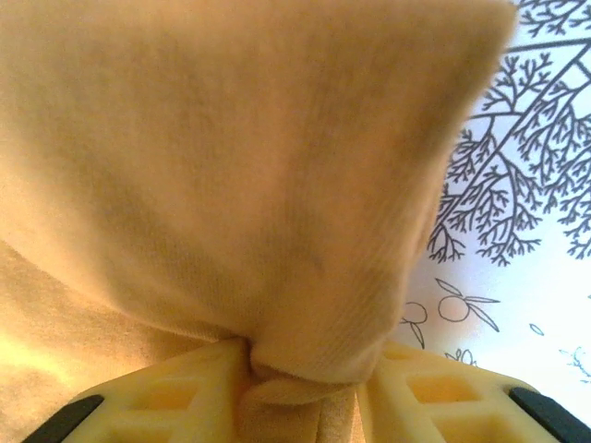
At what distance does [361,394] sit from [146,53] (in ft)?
0.296

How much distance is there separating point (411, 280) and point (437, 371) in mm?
21

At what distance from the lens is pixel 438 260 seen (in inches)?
3.18

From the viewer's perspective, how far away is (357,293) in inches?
2.88

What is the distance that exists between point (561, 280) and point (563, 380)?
2.4 centimetres

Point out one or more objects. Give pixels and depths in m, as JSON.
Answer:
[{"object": "mustard t-shirt", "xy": [231, 185], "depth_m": 0.077}]

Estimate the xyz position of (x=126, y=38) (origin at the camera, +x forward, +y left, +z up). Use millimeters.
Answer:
(71, 34, 37)

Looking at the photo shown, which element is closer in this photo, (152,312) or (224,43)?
(224,43)

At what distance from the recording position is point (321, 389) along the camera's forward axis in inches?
3.18

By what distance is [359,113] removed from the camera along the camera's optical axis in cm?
6.7

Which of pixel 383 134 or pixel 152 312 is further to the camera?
pixel 152 312

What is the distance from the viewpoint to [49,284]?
0.337 feet

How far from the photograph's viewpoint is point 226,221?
0.262 feet

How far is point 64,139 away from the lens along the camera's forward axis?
0.260 ft

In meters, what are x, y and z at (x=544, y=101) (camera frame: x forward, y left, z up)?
(0.065, -0.045, 0.022)

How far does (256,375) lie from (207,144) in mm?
56

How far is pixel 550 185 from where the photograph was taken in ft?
0.226
